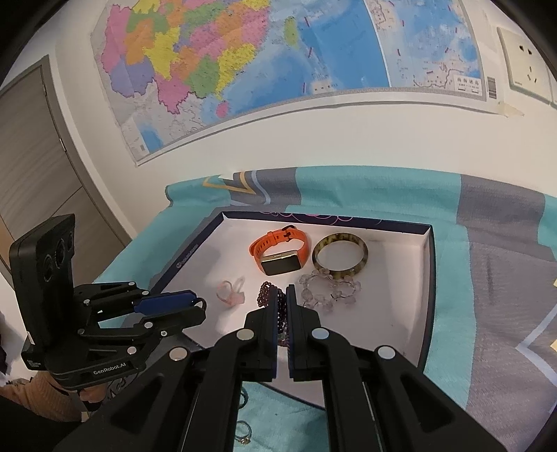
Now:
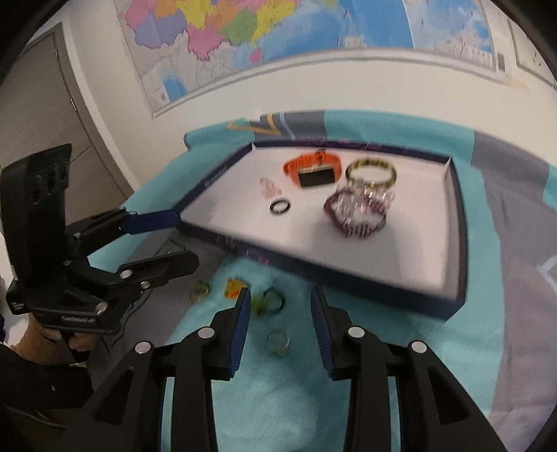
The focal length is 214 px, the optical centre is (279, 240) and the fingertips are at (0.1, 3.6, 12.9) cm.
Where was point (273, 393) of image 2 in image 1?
out of view
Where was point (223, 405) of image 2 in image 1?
out of view
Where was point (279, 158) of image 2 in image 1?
[249, 230]
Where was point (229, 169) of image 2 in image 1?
[201, 246]
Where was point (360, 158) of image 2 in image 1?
[329, 235]
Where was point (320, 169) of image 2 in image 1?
[284, 256]
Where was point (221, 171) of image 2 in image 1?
[192, 249]
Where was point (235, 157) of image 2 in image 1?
[205, 231]
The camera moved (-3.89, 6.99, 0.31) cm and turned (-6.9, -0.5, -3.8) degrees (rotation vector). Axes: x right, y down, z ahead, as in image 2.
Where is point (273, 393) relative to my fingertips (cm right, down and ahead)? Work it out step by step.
Same point in image 1: out of view, so can't triangulate
Depth by eye ≈ 11.2 cm
Right of the camera ≈ -0.4 cm
Down from the camera ≈ 9.8 cm
Offset = (right, down, depth) − fingertips = (-0.4, 9.8, 11.2) − (0.1, 3.6, 12.9) = (-0.5, 6.2, -1.7) cm
Would the fingertips close on that exact spot? no
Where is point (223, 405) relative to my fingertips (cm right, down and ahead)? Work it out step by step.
Same point in image 1: out of view, so can't triangulate
Depth by eye ≈ 11.0 cm
Right of the camera ≈ -3.8 cm
Down from the camera ≈ 11.3 cm
Offset = (right, down, depth) − fingertips = (-3.8, 11.3, 11.0) − (0.1, 3.6, 12.9) = (-3.9, 7.7, -1.9) cm
Would the fingertips close on that exact spot? no
